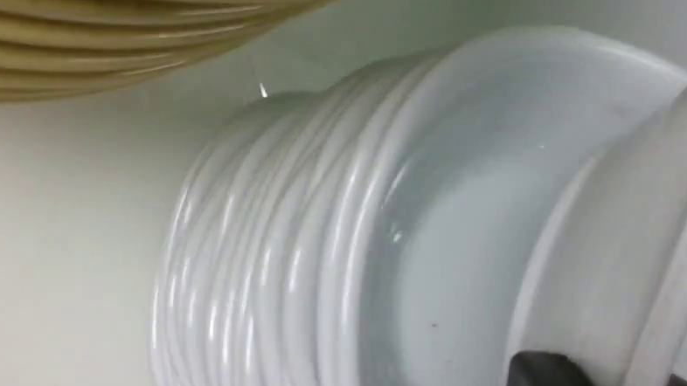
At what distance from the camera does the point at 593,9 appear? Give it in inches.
about 13.4 inches
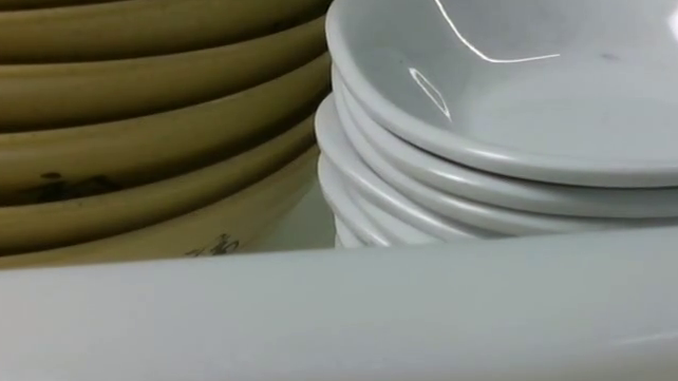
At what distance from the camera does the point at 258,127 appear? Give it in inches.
about 11.3 inches
